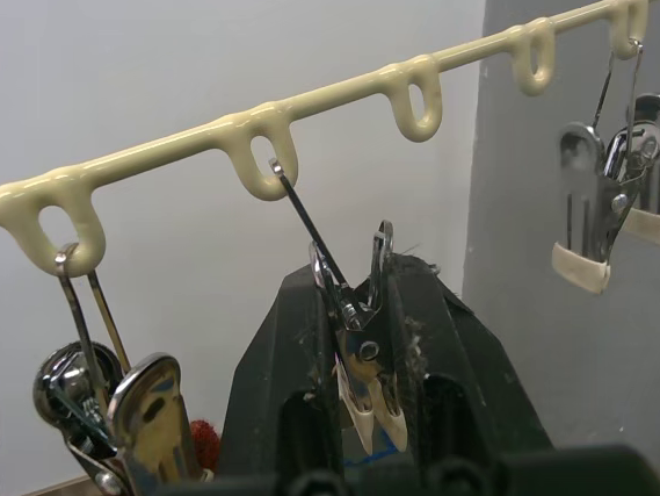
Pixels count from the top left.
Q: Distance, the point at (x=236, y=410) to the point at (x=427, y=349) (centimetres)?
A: 2.9 centimetres
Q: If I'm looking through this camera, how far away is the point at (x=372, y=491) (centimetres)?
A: 5.0 centimetres
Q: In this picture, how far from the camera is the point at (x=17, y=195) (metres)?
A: 0.095 metres
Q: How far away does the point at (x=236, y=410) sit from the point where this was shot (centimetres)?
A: 6.5 centimetres
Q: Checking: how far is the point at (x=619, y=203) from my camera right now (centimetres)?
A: 16.2 centimetres
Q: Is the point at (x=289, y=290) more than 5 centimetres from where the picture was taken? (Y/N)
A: Y
